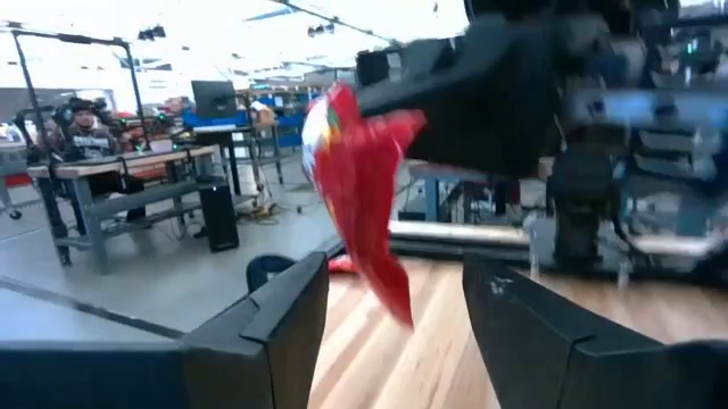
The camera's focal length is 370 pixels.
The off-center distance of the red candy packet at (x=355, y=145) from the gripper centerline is 1.3 cm to the left.
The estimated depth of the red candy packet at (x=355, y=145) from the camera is 10.0 cm.
